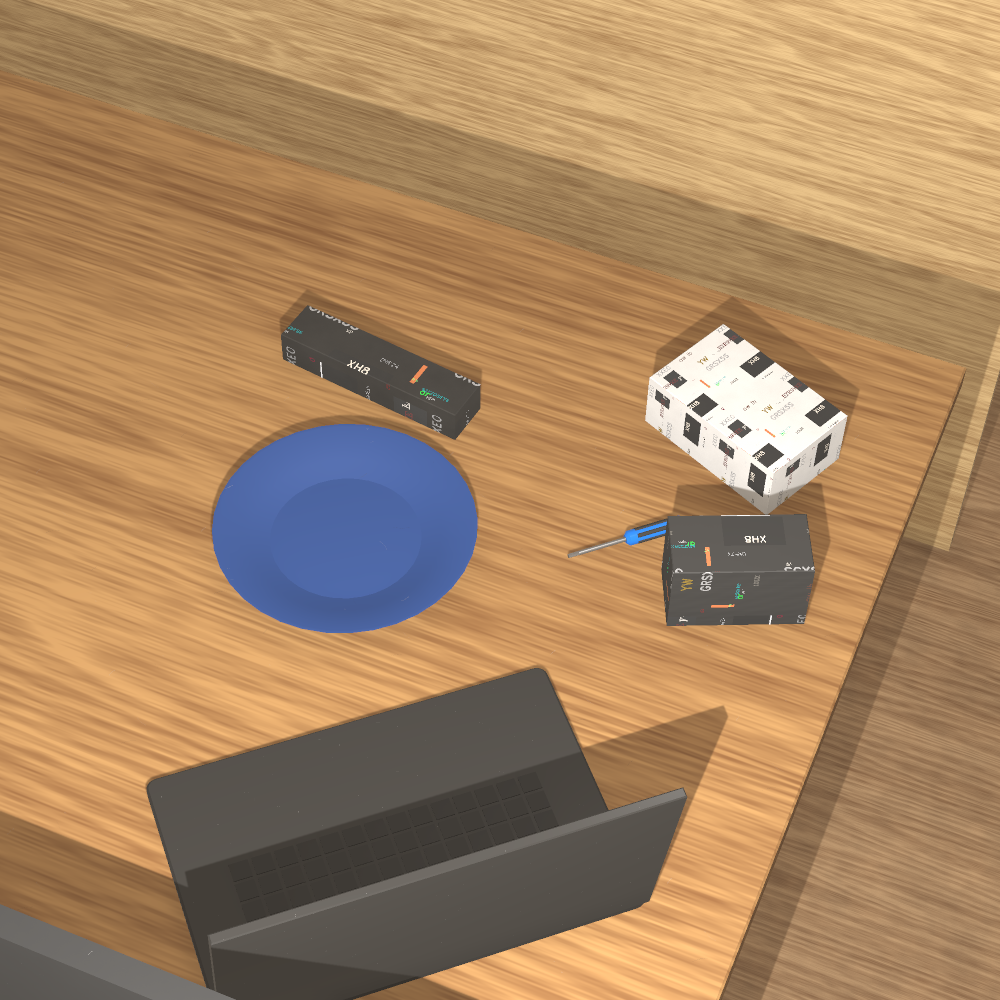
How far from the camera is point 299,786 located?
186.3 centimetres

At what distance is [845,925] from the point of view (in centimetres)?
256.5

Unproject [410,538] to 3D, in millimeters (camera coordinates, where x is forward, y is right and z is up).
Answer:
(2035, -80, -35)

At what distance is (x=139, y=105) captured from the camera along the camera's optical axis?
288.7 cm

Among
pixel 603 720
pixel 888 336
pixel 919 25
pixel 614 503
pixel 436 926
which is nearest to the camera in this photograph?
pixel 436 926

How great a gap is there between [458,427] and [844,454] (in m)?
0.360

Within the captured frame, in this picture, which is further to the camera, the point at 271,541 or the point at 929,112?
the point at 929,112

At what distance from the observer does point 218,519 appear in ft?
6.636

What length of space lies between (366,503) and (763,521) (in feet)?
1.193

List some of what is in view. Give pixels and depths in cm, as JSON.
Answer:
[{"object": "box", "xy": [381, 372], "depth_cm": 211.5}, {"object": "plate", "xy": [344, 528], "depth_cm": 204.1}]

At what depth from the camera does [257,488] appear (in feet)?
6.744

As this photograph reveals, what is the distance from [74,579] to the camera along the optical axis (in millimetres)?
2006

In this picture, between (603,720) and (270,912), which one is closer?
(270,912)

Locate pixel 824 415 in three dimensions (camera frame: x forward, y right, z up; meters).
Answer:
(2.056, 0.294, 0.077)

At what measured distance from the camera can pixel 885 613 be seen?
2.838 m

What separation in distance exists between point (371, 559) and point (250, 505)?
0.123 m

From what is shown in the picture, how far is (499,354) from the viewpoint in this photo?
2181 millimetres

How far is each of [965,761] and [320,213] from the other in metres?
1.036
